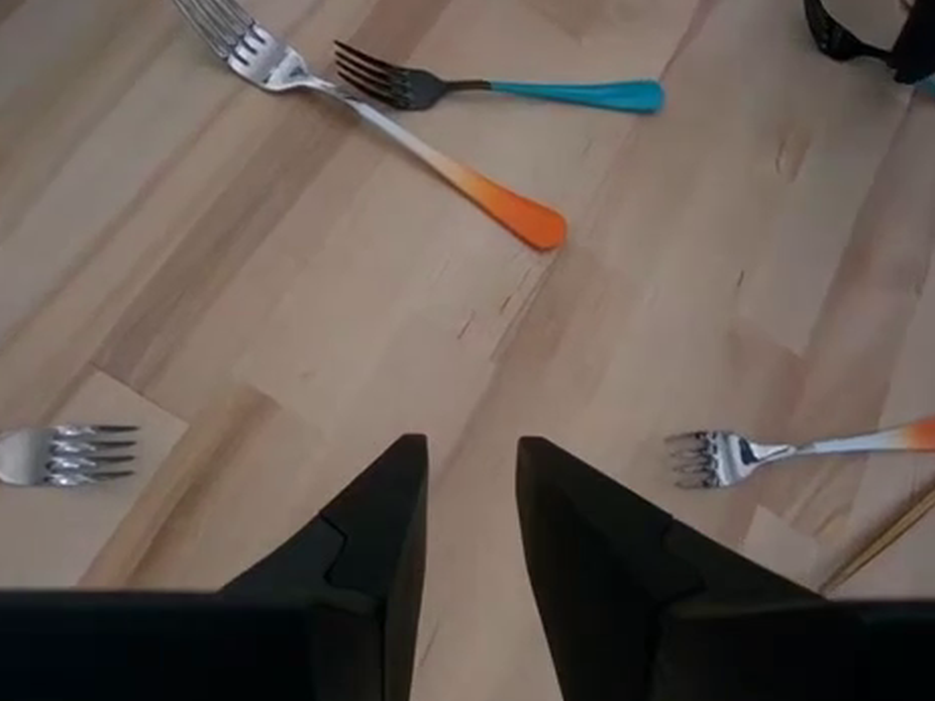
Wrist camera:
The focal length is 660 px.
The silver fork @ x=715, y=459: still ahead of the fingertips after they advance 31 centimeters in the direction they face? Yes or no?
No.
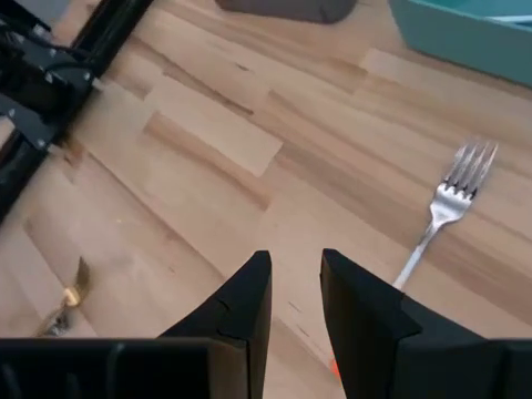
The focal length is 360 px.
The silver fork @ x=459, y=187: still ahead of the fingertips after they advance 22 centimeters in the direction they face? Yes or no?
No.
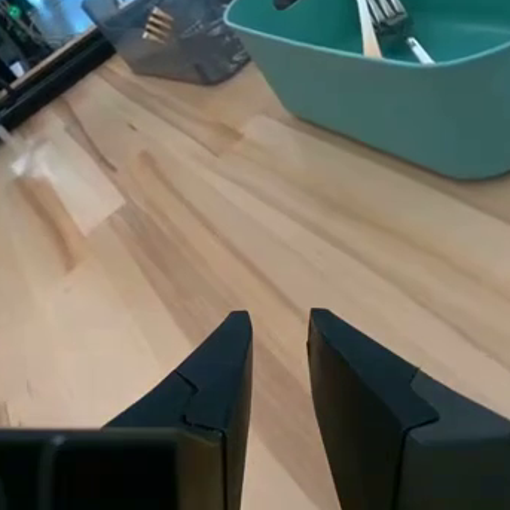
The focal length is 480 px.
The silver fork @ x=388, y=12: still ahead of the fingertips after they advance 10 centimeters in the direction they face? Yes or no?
Yes.
